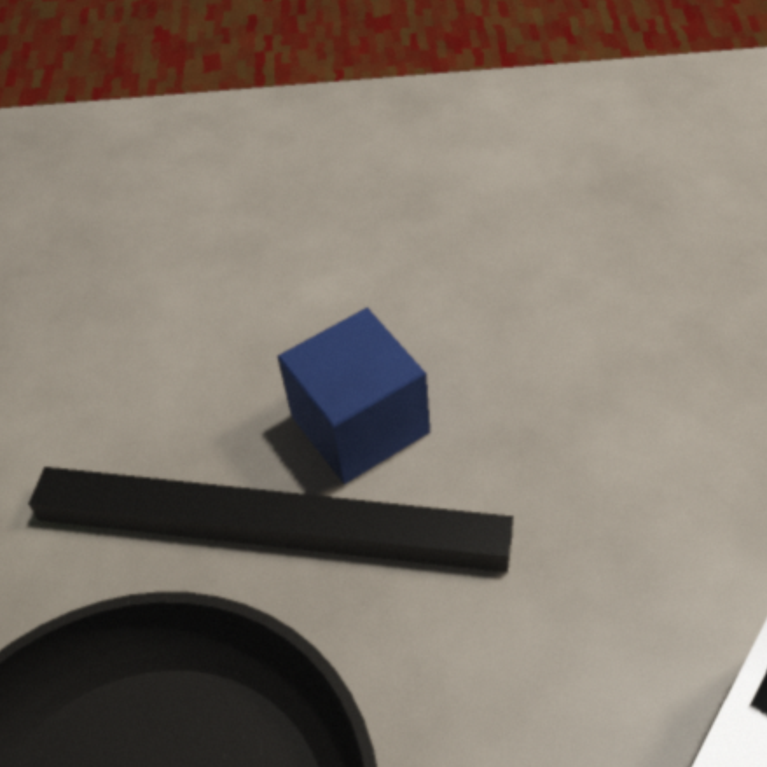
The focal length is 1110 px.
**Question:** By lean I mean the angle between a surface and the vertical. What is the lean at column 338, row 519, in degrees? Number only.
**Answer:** 90

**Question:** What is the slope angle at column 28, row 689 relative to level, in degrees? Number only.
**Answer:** 52

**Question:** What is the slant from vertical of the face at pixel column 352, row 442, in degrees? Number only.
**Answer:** 0

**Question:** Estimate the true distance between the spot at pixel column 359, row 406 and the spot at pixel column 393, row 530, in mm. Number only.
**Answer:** 46

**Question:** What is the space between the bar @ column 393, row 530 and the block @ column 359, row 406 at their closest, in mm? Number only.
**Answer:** 12

